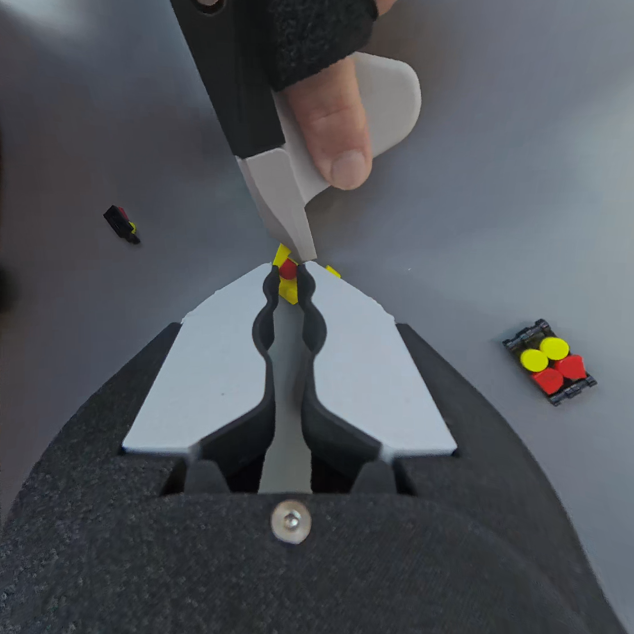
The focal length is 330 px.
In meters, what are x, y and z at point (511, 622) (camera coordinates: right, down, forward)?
(0.024, 0.037, 0.046)

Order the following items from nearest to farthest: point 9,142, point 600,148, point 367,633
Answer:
point 367,633, point 600,148, point 9,142

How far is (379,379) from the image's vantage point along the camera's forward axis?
80mm

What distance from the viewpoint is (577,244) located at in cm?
13.4

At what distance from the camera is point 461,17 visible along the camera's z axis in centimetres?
13.4

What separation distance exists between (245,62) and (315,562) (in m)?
0.101

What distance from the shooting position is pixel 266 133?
0.291 ft

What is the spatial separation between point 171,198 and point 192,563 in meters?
0.158

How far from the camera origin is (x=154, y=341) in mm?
84

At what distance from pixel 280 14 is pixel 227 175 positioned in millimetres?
94

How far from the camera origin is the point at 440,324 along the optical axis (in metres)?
0.144

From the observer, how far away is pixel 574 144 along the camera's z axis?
0.132 meters

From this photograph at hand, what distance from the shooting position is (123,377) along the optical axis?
7.5 cm

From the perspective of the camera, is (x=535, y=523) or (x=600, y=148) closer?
(x=535, y=523)

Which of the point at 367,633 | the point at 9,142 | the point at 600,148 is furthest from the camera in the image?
the point at 9,142

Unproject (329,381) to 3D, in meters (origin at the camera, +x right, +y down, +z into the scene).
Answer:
(0.002, 0.015, 0.079)

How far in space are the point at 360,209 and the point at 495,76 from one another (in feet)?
0.243

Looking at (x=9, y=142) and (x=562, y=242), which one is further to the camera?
(x=9, y=142)

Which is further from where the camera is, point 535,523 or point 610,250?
point 610,250

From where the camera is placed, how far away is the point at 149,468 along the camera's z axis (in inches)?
2.34

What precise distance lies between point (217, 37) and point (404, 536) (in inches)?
4.04

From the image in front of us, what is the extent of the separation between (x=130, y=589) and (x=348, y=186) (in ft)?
0.348

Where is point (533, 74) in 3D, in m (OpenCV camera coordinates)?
(0.085, -0.097, 0.132)
